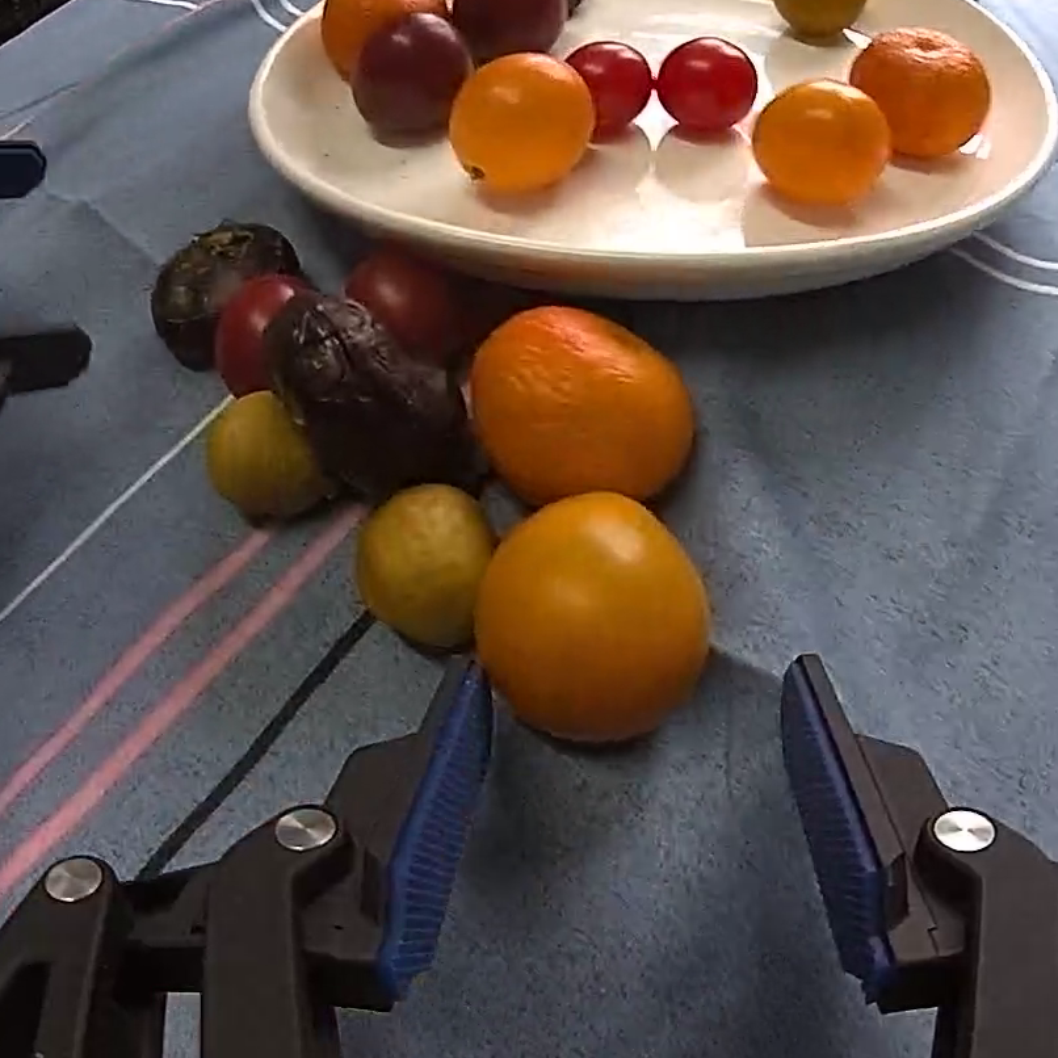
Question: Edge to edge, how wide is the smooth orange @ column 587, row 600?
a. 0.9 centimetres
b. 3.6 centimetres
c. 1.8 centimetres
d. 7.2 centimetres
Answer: b

